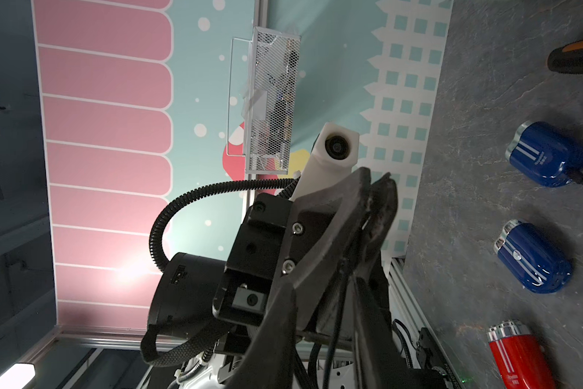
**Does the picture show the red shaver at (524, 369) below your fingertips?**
yes

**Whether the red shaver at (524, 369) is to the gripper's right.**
yes

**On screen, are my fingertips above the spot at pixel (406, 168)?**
no

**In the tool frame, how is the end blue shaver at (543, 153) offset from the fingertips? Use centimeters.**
right by 23.7cm, then down by 2.2cm, then forward by 18.0cm

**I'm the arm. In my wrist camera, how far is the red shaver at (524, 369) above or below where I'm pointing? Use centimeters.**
down by 21.6cm

